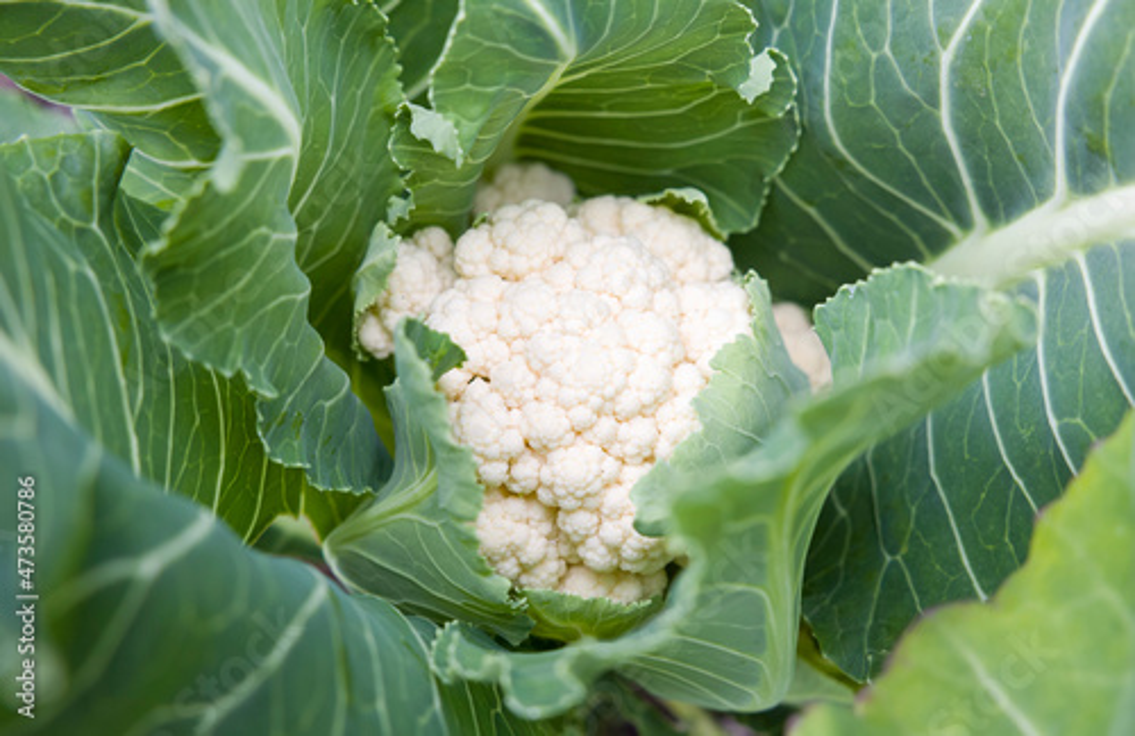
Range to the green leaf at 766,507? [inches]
About 17.4 inches.
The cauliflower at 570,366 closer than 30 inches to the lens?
yes
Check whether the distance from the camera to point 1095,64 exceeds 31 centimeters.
yes
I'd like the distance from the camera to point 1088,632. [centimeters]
43.6 centimeters.
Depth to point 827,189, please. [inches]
25.1 inches, roughly.
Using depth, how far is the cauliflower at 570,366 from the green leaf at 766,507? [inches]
approx 4.9 inches
